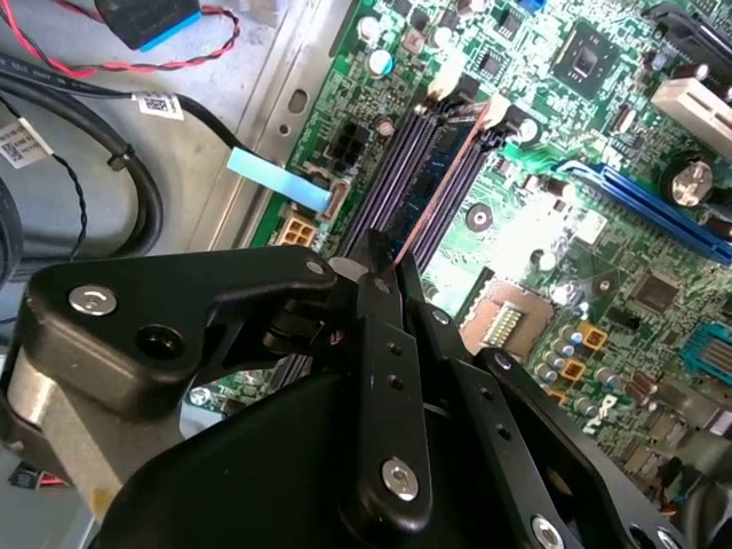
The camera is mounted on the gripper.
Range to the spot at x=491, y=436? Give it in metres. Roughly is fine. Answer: 0.08 metres or so.
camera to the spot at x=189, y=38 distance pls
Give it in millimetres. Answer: Approximately 159 millimetres.
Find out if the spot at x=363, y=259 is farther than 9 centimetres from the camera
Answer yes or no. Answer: Yes.
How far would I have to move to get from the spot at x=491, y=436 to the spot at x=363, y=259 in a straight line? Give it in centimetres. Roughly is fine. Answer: roughly 8 centimetres
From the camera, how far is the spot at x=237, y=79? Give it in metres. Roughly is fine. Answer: The camera is 0.17 metres from the spot at x=237, y=79.
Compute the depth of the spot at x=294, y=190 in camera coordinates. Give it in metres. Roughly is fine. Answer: It's about 0.15 metres away.
